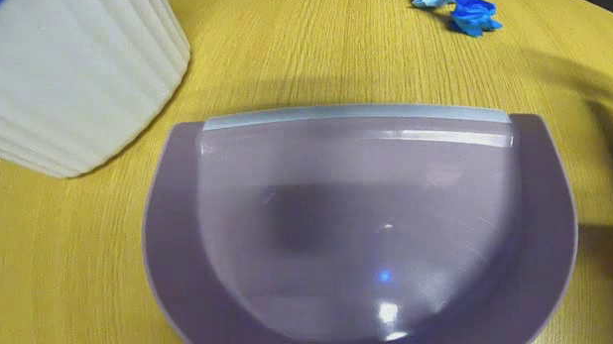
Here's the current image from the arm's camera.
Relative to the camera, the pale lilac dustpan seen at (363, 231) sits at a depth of 14.5 centimeters.
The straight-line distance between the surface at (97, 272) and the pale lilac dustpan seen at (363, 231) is 19.2 centimeters.
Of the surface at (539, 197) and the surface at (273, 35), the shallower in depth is the surface at (539, 197).
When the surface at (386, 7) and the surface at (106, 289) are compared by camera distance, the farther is the surface at (386, 7).
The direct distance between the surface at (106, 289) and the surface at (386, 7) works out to 36.8 centimeters.
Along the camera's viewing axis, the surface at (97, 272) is 18.6 centimeters out.
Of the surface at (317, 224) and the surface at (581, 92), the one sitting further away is the surface at (581, 92).
